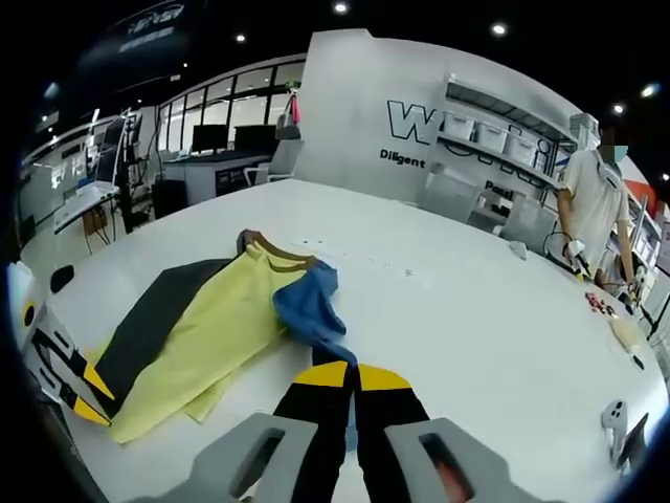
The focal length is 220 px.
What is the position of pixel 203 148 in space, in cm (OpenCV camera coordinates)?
(-183.5, -145.2, 209.0)

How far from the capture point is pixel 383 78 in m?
1.874

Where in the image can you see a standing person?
[592, 204]

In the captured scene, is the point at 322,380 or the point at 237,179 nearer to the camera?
the point at 322,380

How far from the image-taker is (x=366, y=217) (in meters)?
0.687

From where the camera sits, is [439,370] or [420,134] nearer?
[439,370]

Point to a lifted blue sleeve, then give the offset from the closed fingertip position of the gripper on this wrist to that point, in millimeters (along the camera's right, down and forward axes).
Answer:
[314, 309], offset (-51, 1, 132)

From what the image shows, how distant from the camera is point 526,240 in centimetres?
150.5

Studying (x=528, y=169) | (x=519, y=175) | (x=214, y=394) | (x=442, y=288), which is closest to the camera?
(x=214, y=394)

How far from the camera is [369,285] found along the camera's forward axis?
374 millimetres

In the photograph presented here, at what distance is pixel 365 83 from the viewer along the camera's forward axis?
76.84 inches

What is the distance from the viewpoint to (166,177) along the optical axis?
1.887 m

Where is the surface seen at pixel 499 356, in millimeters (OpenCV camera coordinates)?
(232, 144, 257)

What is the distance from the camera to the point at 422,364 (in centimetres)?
24.5

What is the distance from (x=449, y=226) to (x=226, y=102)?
4.672 m

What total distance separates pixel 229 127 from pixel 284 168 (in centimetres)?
264.3

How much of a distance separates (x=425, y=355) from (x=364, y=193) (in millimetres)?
2524

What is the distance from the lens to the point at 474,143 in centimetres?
144.9

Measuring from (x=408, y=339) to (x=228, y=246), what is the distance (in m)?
0.378
